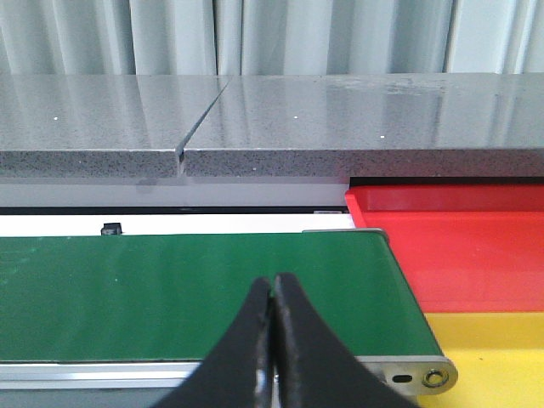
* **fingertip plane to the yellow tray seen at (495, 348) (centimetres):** 16.6
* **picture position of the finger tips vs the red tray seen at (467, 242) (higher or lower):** lower
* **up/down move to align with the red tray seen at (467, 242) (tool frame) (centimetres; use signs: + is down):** 15.2
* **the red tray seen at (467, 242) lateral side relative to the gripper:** right
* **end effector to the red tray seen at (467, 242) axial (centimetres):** 33.4
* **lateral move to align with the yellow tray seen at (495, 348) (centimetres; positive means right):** 17.6
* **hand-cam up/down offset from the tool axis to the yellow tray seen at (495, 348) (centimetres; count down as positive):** 15.9
